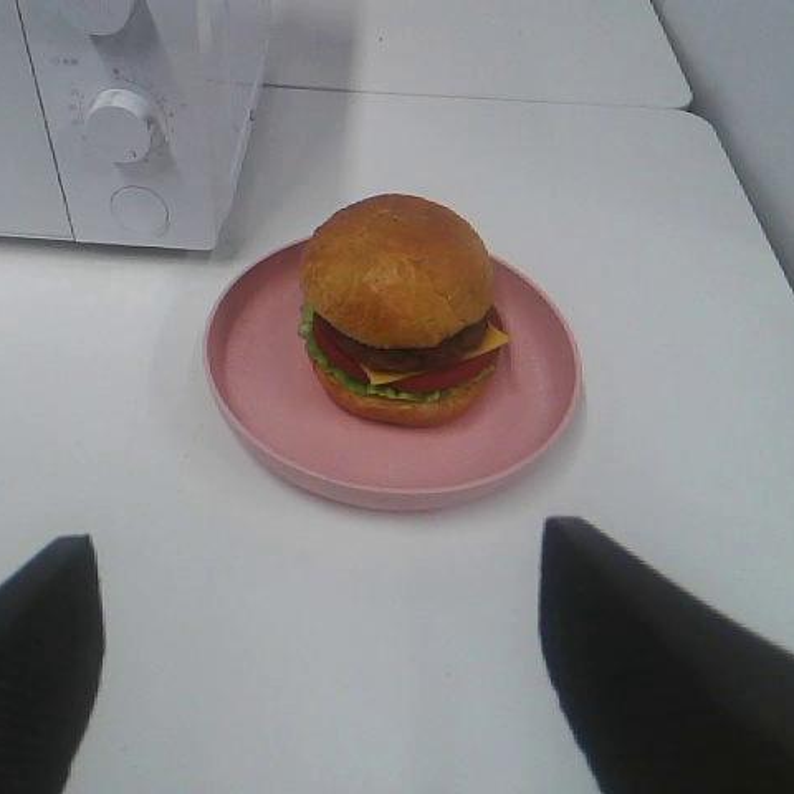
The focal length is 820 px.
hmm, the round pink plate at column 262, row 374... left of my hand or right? left
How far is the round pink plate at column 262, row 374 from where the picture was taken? 473 millimetres
